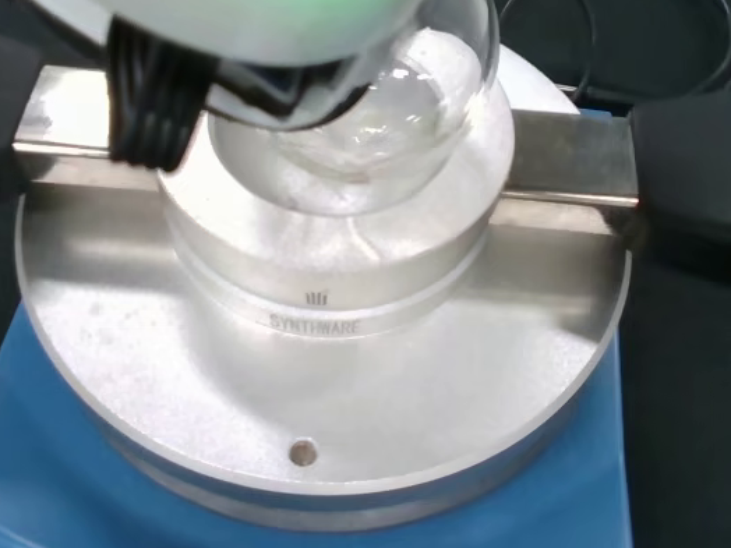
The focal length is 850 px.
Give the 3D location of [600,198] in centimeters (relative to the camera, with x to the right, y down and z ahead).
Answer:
(5.0, -1.6, 18.0)

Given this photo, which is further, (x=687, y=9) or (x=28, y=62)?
(x=687, y=9)

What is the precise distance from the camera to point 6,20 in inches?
14.18

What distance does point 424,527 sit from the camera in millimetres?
196

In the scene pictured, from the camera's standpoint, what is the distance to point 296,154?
163 mm

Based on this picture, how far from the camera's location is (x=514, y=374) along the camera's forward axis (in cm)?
18.4

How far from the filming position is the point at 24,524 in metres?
0.186

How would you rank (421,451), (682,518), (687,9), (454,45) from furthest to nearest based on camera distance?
(687,9)
(682,518)
(421,451)
(454,45)

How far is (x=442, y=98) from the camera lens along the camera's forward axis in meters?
0.153

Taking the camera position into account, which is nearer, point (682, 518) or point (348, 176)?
point (348, 176)

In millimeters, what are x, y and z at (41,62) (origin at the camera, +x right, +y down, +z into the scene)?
(-72, -47, 191)

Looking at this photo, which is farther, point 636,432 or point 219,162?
point 636,432

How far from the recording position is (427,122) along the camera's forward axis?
0.154 m

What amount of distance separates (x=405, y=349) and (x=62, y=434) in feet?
0.270

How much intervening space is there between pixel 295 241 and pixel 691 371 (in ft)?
0.581

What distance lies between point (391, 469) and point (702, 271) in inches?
3.11

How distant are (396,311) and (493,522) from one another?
0.057 meters

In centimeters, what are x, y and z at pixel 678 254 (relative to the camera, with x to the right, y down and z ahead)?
(6.7, -0.4, 18.3)

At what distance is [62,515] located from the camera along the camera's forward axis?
0.188 meters

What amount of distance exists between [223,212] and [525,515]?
9.9 cm

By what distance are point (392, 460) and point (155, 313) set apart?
0.197ft

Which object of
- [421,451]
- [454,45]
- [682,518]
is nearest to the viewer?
[454,45]

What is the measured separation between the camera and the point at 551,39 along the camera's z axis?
1.221 feet
